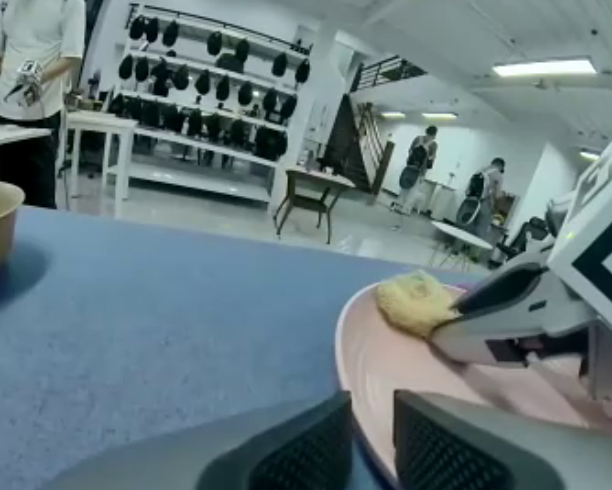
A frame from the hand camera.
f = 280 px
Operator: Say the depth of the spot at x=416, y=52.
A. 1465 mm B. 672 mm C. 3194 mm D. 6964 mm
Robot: C
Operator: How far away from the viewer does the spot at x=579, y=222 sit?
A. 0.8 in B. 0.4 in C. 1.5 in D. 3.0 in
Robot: D
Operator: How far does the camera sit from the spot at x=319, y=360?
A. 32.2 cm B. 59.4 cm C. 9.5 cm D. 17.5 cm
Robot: D
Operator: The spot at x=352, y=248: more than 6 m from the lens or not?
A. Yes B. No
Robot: B
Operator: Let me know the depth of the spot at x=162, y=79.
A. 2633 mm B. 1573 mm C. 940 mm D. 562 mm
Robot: A
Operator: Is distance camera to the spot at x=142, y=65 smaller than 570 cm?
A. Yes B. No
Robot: A
